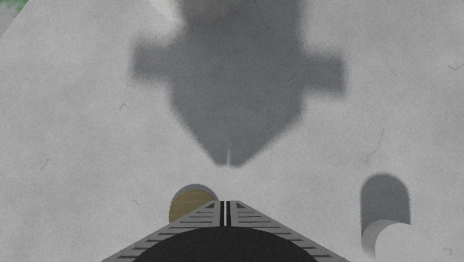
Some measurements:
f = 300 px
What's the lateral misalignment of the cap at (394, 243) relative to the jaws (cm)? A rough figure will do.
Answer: 7 centimeters right
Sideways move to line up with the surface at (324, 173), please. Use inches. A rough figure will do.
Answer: 2 inches right
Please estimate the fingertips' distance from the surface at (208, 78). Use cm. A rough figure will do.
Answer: 7 centimeters
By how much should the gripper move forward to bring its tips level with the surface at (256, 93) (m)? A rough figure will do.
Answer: 0.04 meters
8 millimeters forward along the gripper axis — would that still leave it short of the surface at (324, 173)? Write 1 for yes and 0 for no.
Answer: 1
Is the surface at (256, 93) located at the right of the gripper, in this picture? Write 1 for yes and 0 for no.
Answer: 1
